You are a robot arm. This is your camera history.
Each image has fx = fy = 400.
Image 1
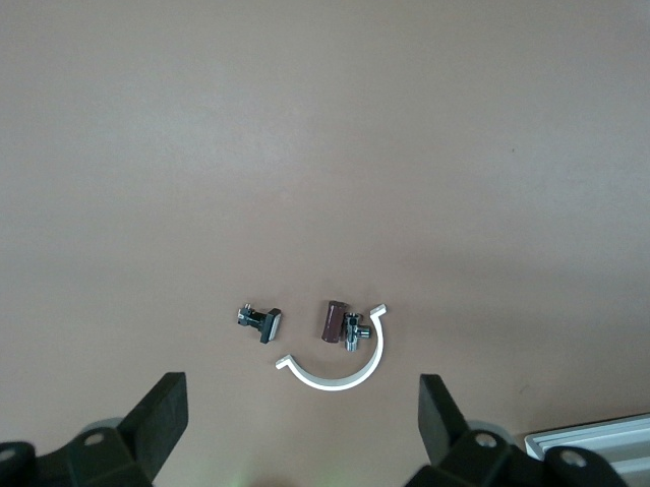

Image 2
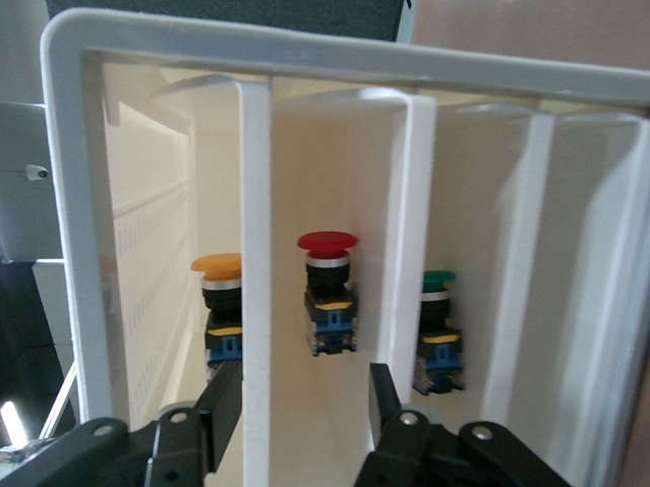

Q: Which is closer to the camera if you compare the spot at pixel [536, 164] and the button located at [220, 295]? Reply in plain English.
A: The spot at pixel [536, 164], I think.
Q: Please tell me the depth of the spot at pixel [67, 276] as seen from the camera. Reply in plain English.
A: Depth: 5.8in.
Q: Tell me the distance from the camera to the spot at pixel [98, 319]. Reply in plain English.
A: Depth: 6.0in.
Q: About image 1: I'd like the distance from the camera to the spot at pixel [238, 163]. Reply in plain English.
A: 24.0in or so.
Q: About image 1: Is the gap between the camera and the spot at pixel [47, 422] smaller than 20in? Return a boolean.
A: False
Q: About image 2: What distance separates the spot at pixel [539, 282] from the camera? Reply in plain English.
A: 10.7in or so.
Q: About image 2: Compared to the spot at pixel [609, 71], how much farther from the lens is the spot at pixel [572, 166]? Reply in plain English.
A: The spot at pixel [572, 166] is farther by 2.6in.
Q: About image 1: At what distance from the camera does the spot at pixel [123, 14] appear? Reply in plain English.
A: I'd estimate 23.2in.
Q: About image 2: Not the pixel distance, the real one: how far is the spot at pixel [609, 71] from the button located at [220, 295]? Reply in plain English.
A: Roughly 9.2in.
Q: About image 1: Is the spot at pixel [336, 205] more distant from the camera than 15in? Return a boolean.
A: True
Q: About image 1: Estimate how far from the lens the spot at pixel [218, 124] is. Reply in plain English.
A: Estimated at 23.7in.
